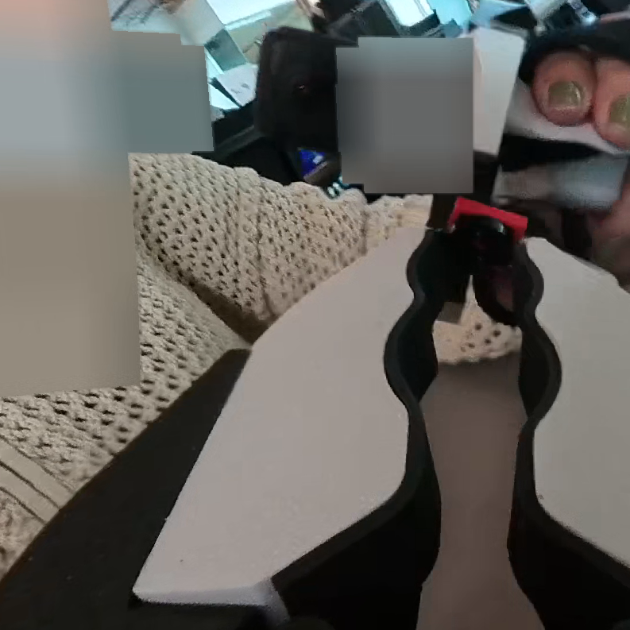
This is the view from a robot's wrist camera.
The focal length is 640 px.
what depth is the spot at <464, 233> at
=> around 130 mm
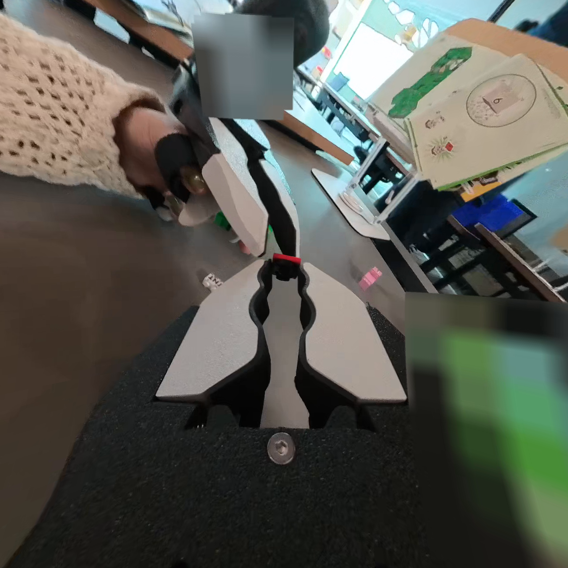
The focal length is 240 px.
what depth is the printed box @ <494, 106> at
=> around 368 mm
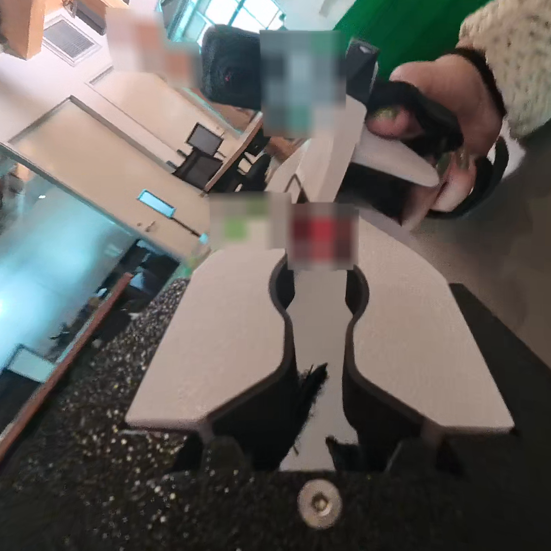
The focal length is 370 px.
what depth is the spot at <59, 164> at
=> around 4084 mm
